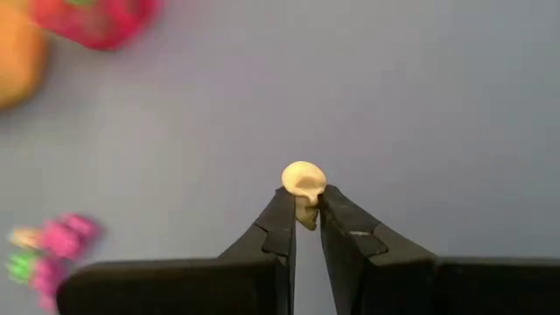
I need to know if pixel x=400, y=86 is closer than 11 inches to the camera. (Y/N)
Y.
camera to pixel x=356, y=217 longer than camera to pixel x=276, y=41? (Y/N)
N.
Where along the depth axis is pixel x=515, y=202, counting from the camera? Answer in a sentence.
The z-distance from the camera to pixel x=515, y=202 is 4.6 inches.
